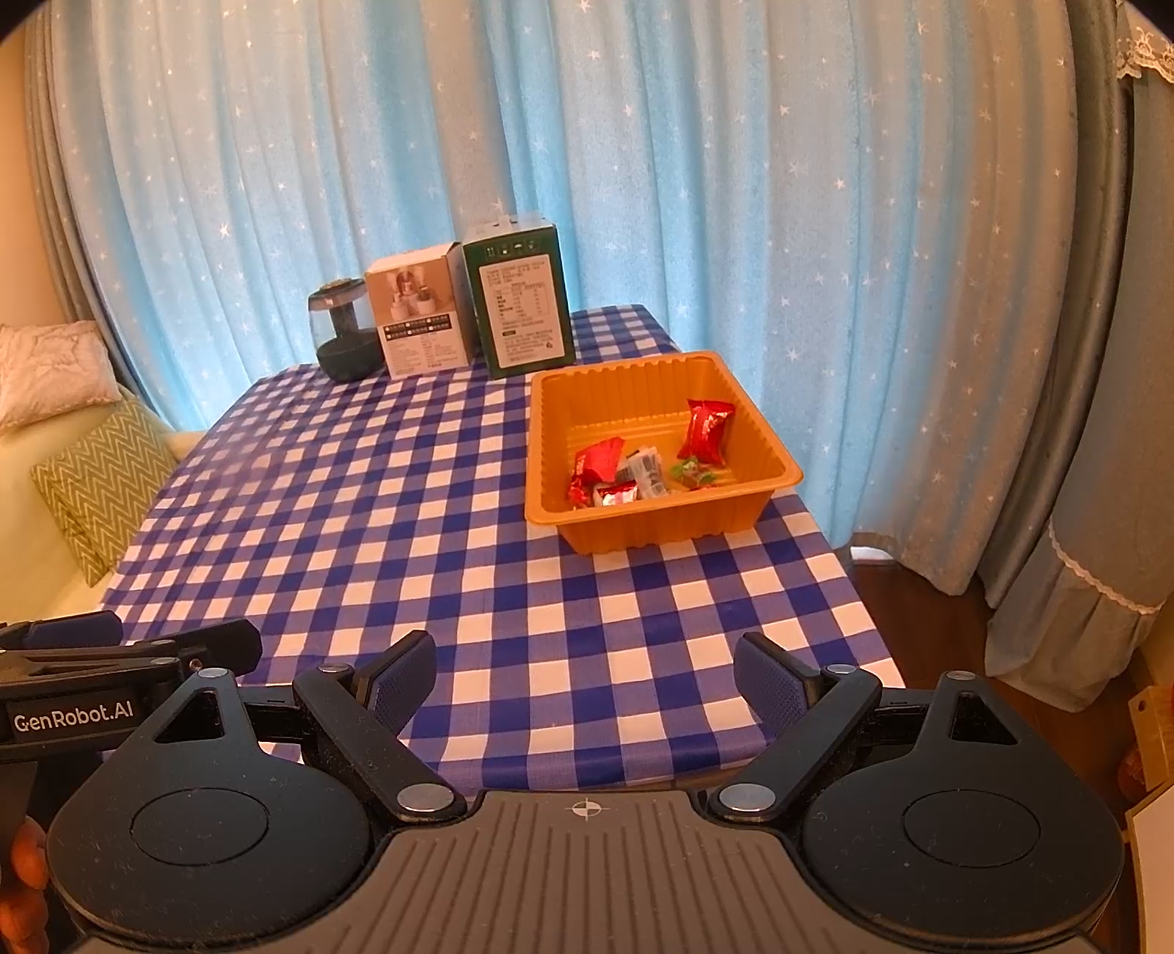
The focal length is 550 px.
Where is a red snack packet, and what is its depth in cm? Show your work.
Pixel: (706, 415)
Edges: (700, 462), (712, 401)
Size in pixels = √((712 − 700)² + (462 − 401)²) = 62 px
Real size ≈ 6.1 cm
Depth = focal length × real size ÷ size in pixels = 550 × 6.1 ÷ 62 = 54.1 cm
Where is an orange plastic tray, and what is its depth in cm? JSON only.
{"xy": [637, 402], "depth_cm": 61.5}
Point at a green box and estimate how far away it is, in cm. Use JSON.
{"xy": [511, 256], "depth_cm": 65.8}
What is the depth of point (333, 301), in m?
0.783
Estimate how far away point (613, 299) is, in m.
0.979
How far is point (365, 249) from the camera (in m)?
0.984
